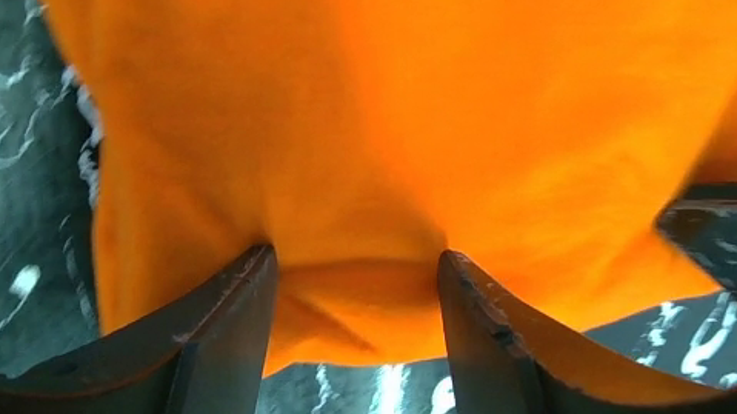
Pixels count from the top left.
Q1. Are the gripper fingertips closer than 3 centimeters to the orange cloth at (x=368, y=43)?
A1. no

